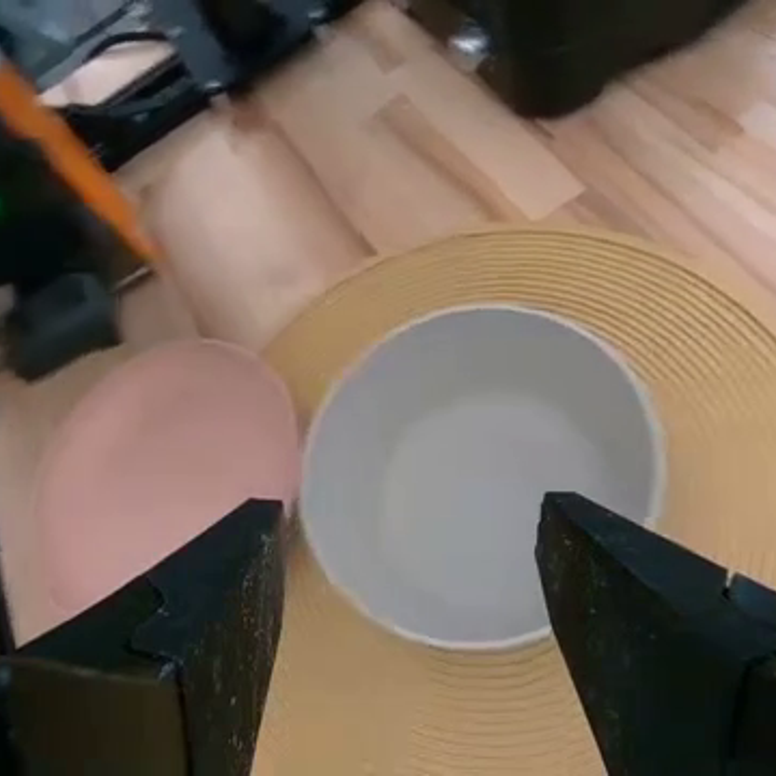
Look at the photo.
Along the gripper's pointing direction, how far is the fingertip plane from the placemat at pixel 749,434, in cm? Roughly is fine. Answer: 23 centimeters
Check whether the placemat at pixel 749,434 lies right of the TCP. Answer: Yep
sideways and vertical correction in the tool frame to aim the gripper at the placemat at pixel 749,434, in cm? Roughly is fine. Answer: Right by 19 centimeters, down by 9 centimeters
